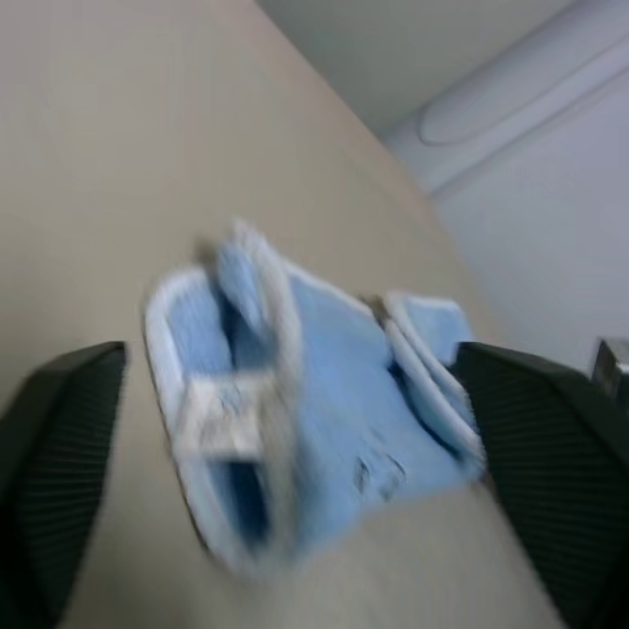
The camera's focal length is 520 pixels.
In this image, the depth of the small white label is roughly 153 millimetres.
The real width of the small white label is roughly 23 millimetres.
